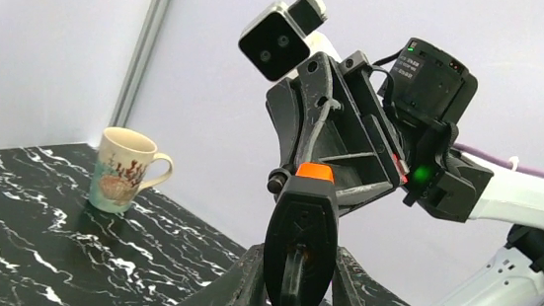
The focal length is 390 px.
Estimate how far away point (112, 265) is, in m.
0.60
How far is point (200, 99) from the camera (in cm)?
87.2
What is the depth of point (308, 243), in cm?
12.6
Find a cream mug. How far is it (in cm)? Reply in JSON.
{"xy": [126, 153], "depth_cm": 65.6}
